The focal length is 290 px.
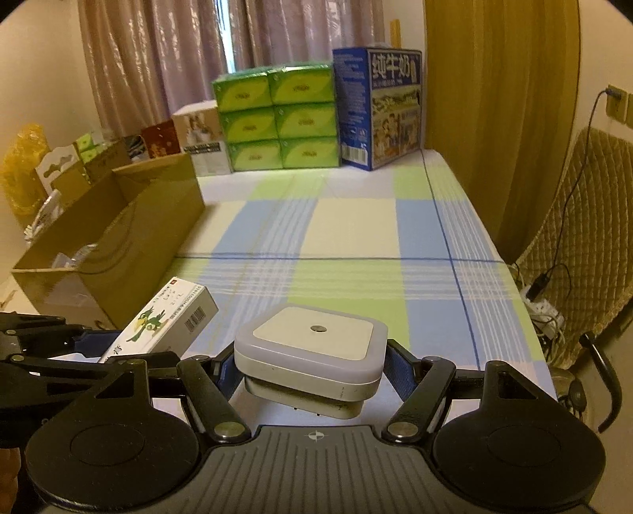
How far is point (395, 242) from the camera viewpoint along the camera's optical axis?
0.435 metres

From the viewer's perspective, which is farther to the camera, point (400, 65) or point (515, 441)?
point (400, 65)

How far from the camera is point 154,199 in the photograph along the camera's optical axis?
1.265 feet

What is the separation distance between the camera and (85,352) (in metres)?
0.151

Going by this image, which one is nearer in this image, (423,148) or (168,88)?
(423,148)

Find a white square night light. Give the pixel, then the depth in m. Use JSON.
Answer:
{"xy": [312, 348], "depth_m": 0.101}

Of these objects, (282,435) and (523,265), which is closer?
(282,435)

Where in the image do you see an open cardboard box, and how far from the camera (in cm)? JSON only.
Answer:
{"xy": [130, 237], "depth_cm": 33.7}

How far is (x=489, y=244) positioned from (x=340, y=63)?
1.484 ft

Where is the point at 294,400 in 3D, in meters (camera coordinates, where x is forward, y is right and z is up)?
(0.105, -0.008, -0.048)

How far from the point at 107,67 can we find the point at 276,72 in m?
1.707

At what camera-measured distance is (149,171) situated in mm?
502

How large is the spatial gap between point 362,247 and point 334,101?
0.335 m

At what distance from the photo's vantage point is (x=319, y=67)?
484 millimetres

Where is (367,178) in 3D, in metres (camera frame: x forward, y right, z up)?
(0.600, 0.111, 0.204)

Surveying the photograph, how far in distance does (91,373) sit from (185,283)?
0.111 metres

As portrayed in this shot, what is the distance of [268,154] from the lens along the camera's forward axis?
0.644m

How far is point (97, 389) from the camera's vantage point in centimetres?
6.2

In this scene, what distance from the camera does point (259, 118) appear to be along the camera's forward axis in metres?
0.579
